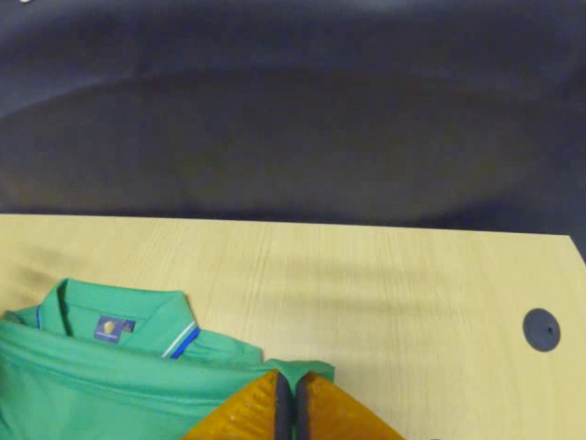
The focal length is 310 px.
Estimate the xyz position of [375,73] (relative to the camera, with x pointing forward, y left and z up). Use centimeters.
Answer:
(19.2, -6.1, 12.5)

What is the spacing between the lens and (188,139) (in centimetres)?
25.0

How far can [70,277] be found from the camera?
258 mm

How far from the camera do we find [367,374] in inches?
7.59

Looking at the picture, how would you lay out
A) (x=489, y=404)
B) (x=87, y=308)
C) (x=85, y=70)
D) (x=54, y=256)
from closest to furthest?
(x=489, y=404) → (x=85, y=70) → (x=87, y=308) → (x=54, y=256)

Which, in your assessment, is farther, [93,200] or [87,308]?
[93,200]

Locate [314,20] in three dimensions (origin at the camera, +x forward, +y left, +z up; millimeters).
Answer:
(164, -15, 158)

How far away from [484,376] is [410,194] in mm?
208

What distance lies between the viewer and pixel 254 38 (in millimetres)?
178

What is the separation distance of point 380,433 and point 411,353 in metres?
0.15

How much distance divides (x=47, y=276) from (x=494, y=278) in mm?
495

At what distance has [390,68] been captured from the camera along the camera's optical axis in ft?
0.61

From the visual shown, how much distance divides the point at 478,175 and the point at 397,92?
128mm

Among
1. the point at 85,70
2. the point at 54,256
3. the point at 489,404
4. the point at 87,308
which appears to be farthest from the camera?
the point at 54,256

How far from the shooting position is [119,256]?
283mm

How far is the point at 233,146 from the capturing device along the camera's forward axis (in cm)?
25.5

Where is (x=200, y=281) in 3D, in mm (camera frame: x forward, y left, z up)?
(264, 86, -63)

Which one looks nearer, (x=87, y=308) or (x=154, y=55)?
(x=154, y=55)

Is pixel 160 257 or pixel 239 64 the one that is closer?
pixel 239 64

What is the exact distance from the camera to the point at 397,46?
6.76 inches

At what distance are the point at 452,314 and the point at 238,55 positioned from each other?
299mm

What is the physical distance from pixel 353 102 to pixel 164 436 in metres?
0.32

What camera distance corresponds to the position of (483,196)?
27.2cm
